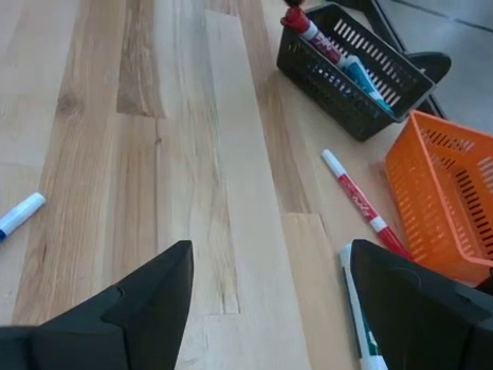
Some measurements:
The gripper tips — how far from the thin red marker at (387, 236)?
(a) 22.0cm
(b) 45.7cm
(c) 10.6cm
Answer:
a
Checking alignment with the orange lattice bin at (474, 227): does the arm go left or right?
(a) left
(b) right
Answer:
b
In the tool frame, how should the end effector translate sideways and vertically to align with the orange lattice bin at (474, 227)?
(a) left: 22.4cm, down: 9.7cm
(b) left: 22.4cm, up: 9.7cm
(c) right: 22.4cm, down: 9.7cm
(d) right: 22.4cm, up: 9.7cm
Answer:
c
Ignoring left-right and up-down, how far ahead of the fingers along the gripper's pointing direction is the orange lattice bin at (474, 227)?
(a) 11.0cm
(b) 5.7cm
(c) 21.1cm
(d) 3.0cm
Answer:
c
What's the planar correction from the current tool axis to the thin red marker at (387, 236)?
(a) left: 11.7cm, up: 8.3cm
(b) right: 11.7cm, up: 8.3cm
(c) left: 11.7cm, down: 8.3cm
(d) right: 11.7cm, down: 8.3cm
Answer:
d
